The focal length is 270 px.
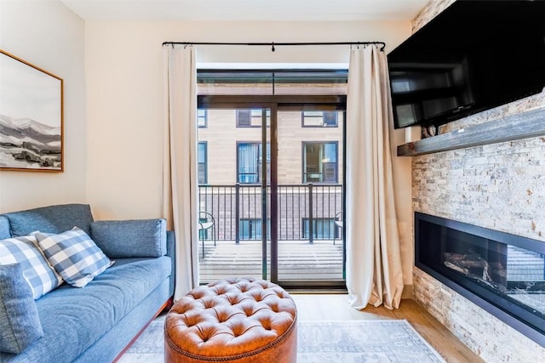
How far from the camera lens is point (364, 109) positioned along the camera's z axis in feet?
7.96

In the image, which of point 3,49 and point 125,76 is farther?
point 125,76

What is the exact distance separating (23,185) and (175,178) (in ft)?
3.48

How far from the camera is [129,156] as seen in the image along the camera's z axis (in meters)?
2.59

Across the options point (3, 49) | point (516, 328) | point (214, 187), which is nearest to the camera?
point (516, 328)

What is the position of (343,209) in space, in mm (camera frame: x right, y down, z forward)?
(749, 296, 2822)

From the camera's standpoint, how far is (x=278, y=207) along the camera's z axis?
2811 mm

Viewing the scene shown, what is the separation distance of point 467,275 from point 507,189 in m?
0.77

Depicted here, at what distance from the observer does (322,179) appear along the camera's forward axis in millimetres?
2900

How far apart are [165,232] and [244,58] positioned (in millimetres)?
1773

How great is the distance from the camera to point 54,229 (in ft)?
6.29

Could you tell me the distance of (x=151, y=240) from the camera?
7.09ft

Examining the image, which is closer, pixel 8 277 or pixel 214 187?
pixel 8 277

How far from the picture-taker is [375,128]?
7.89 ft

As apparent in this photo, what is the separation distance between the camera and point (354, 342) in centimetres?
188

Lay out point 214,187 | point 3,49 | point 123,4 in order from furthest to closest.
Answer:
point 214,187 → point 123,4 → point 3,49

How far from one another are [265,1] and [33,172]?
2309mm

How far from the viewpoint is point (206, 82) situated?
276 cm

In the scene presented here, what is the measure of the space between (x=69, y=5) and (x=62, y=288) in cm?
238

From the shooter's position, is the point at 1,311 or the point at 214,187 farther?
the point at 214,187

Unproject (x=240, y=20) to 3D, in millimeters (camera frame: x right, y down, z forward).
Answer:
(-306, -1544, 2568)

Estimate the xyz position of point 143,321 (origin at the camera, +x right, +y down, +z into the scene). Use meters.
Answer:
(-0.89, 0.97, 1.85)

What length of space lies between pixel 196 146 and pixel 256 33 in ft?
4.07
